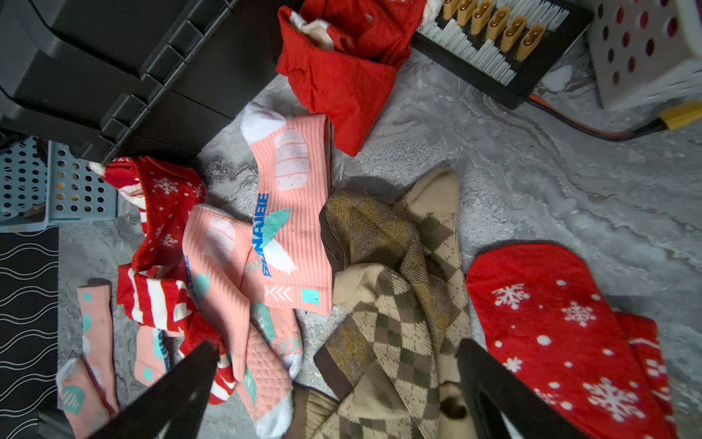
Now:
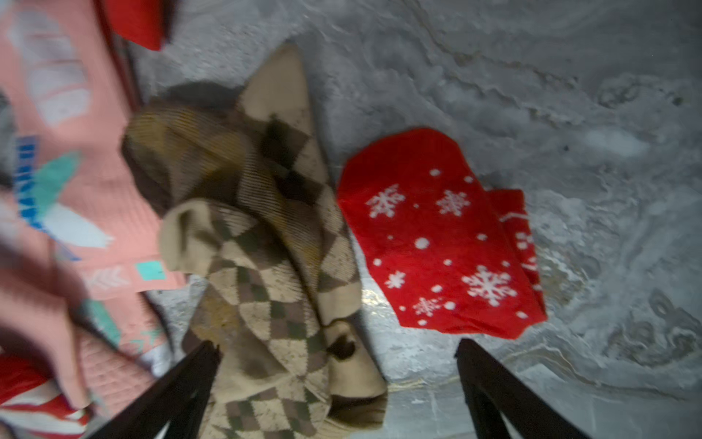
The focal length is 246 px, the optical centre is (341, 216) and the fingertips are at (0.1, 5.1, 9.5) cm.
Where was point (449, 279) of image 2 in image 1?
[568, 381]
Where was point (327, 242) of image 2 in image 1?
[453, 314]
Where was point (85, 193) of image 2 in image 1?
[290, 236]
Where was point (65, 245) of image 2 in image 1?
[267, 265]
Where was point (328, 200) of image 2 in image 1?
[458, 281]
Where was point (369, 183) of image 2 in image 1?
[497, 276]
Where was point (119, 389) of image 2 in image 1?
[268, 376]
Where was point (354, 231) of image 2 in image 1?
[478, 311]
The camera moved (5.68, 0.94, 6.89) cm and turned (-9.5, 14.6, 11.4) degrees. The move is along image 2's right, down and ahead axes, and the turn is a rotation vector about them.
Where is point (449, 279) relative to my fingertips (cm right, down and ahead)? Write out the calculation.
Match in image 1: (568, 381)
Lens distortion: small
With the camera's turn undone = (568, 381) rotated by (9.5, -14.6, -11.4) degrees = (479, 275)
Parallax in x = 479 - 449 = 30 px
Pixels from centre = 479 - 341 = 138 px
Depth = (focal length · move right - pixels from centre · move ahead) / parallax = (246 · 5.68 - 138 · 6.89) / 30 = (1397.28 - 950.82) / 30 = 446.46 / 30 = 14.9 cm
Right of the camera ≈ 6.6 cm
Down from the camera ≈ 3.6 cm
Offset = (right, down, depth) - fingertips = (6.6, 3.6, 14.9) - (0.1, 5.1, 9.5) = (6.5, -1.5, 5.4) cm
Is that point where the fingertips would close? no
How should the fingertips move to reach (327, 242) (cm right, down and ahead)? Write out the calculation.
Match in image 1: (453, 314)
Lens distortion: small
With the camera's turn undone = (453, 314) rotated by (9.5, -14.6, -11.4) degrees = (392, 248)
Parallax in x = 392 - 327 = 65 px
Pixels from centre = 392 - 341 = 51 px
Depth = (focal length · move right - pixels from centre · move ahead) / parallax = (246 · 5.68 - 51 · 6.89) / 65 = (1397.28 - 351.39) / 65 = 1045.89 / 65 = 16.1 cm
Right of the camera = (x - centre x) · depth / focal length = (327 - 341) · 16.1 / 246 = -0.9 cm
Down from the camera = (y - centre y) · depth / focal length = (242 - 216) · 16.1 / 246 = 1.7 cm
Offset = (right, down, depth) - fingertips = (-0.9, 1.7, 16.1) - (0.1, 5.1, 9.5) = (-1.0, -3.4, 6.6) cm
Is that point where the fingertips would close? no
